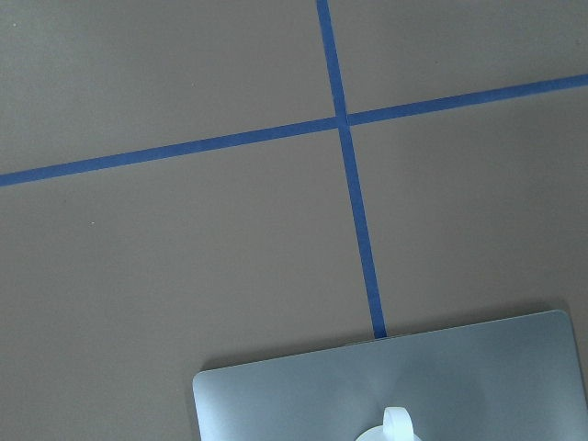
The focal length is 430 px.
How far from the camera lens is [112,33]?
1.203ft

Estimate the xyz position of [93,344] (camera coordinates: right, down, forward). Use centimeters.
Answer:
(-16.7, 10.1, 35.5)

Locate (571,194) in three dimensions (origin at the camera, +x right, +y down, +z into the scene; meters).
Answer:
(0.226, -0.024, 0.349)

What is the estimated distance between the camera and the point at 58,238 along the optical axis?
14.18 inches

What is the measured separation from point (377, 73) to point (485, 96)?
3.60 inches

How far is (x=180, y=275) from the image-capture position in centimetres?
35.6

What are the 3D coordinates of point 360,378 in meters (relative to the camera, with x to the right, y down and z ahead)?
(0.053, 0.124, 0.341)

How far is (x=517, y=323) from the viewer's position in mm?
339

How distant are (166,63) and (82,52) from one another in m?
0.075

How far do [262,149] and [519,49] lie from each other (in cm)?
23.0

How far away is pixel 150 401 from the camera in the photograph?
1.154ft

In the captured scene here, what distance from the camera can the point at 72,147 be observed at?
36.3 cm

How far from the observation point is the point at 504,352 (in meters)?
0.338

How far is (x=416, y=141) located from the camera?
0.355m

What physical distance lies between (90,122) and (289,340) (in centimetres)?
24.9

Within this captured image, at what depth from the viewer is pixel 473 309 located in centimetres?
34.8

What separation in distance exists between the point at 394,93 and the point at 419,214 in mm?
103

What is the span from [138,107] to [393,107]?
0.215m
